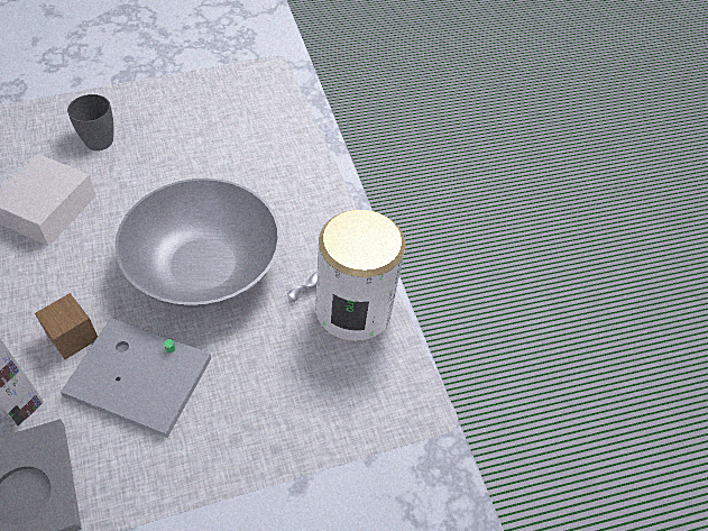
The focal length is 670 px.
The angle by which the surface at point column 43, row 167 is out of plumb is 90 deg.
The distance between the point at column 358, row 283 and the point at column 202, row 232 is 22 centimeters.
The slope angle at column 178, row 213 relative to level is 46 deg.
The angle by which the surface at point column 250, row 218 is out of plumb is 39 deg.
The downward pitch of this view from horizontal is 52 deg.
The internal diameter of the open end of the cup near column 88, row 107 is 4 centimeters.
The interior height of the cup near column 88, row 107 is 5 centimeters.
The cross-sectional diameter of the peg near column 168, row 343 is 1 centimeter.
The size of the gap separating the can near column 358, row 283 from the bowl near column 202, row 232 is 4 centimeters.
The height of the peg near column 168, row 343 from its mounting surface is 1 centimeter.
